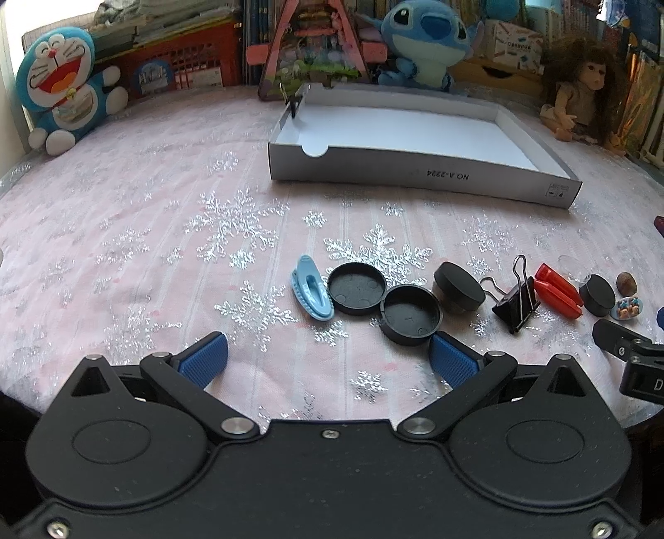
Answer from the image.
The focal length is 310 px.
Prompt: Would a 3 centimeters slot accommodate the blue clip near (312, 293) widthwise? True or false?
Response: True

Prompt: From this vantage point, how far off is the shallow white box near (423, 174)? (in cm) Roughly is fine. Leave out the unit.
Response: 24

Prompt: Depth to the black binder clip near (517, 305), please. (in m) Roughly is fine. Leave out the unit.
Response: 0.16

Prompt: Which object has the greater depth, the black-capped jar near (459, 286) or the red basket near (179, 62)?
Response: red basket

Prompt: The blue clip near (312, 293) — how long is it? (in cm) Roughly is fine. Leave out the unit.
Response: 4

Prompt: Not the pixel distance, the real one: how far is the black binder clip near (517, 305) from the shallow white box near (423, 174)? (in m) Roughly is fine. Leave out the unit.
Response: 0.13

